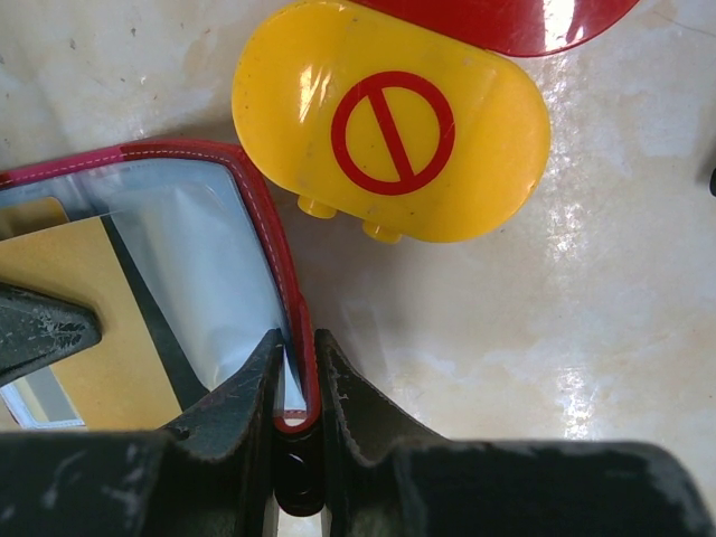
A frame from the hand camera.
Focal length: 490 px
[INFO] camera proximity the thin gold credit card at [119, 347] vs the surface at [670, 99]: surface at [670, 99]
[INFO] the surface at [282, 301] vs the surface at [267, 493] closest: surface at [267, 493]
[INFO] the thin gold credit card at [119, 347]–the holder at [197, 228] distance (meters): 0.05
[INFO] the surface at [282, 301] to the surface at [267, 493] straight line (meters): 0.06
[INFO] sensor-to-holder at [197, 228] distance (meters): 0.14
